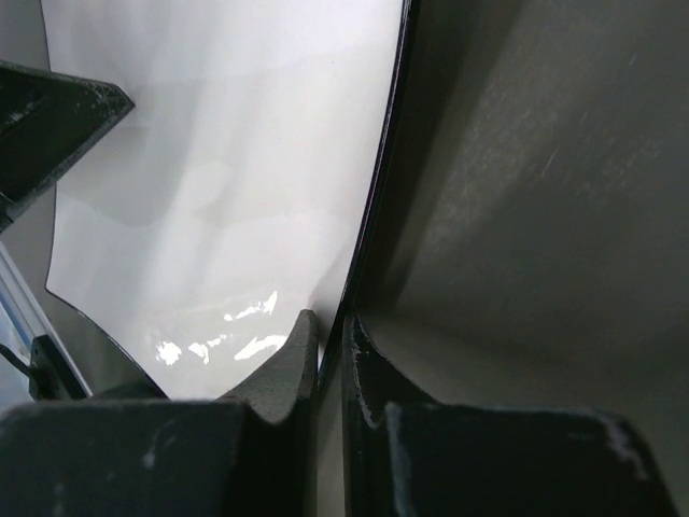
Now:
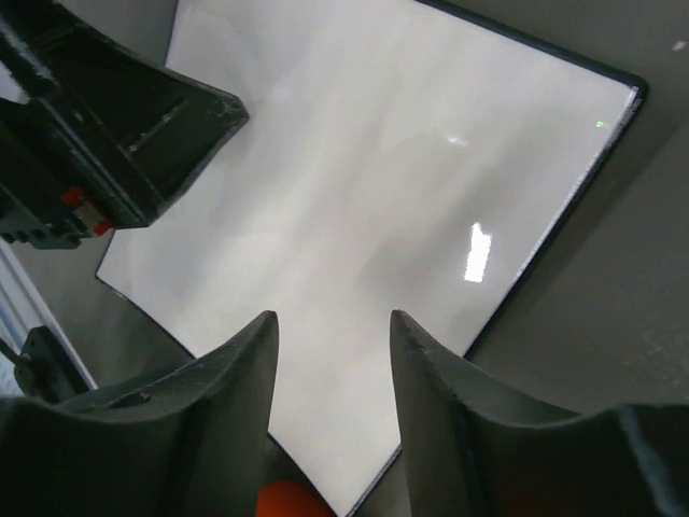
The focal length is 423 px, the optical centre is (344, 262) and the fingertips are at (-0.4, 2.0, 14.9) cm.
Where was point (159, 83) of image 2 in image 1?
[8, 80]
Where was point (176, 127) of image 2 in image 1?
[39, 125]
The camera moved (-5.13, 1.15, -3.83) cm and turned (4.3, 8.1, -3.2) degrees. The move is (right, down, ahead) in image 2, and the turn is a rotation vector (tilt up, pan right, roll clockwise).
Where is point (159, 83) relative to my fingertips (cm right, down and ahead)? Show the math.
In image 1: (8, 80)
Lens distortion: small
Without the rotation = (8, 80) rotated by (-4.3, -8.1, 3.2) degrees = (-77, 73)
Shift in x = -77 - 159 = -236 px
Pixels from centre = -77 - 344 = -421 px
Depth = (focal length * move right - pixels from centre * move ahead) / shift = (423 * (-5.13) - (-421) * (-3.83)) / (-236) = (-2169.99 - 1612.43) / (-236) = -3782.42 / (-236) = 16.0 cm
Right of the camera = (x - centre x) * depth / focal length = (159 - 344) * 16.0 / 423 = -7.0 cm
Down from the camera = (y - centre y) * depth / focal length = (83 - 262) * 16.0 / 423 = -6.8 cm
From the fingertips = (right, down, depth) - fingertips = (-7.0, -6.8, 16.0) - (-0.4, 2.0, 14.9) = (-6.6, -8.8, 1.1) cm
Between the fingers? no
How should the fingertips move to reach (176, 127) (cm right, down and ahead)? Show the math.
In image 1: (39, 125)
Lens distortion: small
Without the rotation = (39, 125) rotated by (-4.3, -8.1, 3.2) degrees = (-45, 125)
Shift in x = -45 - 176 = -221 px
Pixels from centre = -45 - 344 = -389 px
Depth = (focal length * move right - pixels from centre * move ahead) / shift = (423 * (-5.13) - (-389) * (-3.83)) / (-221) = (-2169.99 - 1489.87) / (-221) = -3659.86 / (-221) = 16.6 cm
Right of the camera = (x - centre x) * depth / focal length = (176 - 344) * 16.6 / 423 = -6.6 cm
Down from the camera = (y - centre y) * depth / focal length = (127 - 262) * 16.6 / 423 = -5.3 cm
From the fingertips = (right, down, depth) - fingertips = (-6.6, -5.3, 16.6) - (-0.4, 2.0, 14.9) = (-6.2, -7.3, 1.7) cm
Between the fingers? no
